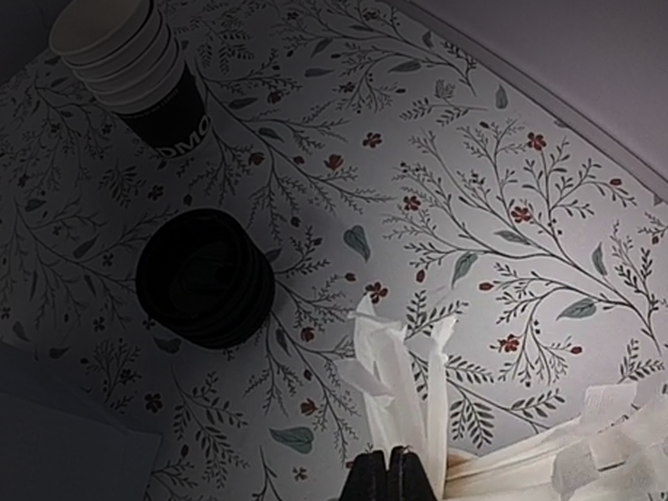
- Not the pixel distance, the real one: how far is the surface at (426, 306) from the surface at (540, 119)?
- 8.0 in
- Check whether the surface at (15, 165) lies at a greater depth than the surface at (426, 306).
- yes
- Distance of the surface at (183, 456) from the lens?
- 13.9 in
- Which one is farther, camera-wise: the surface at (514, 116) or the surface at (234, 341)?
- the surface at (514, 116)
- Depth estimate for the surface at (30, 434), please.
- 9.0 in
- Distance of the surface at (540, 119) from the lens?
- 16.1 in
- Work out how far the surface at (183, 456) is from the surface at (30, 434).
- 5.7 in
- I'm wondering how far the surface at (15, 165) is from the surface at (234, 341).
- 15.8 in
